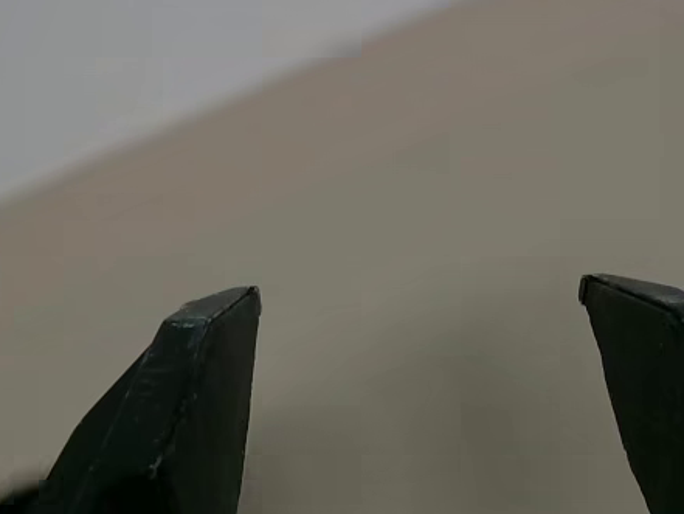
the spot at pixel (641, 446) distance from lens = 8.2 centimetres
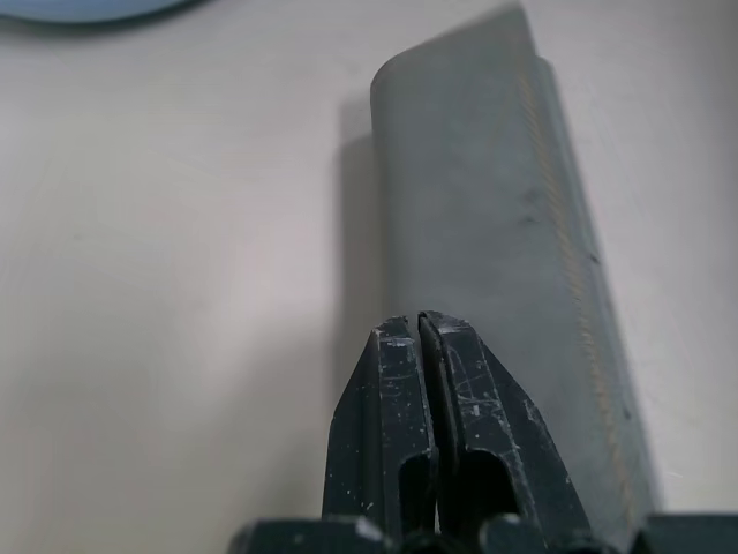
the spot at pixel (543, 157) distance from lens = 11.9 centimetres
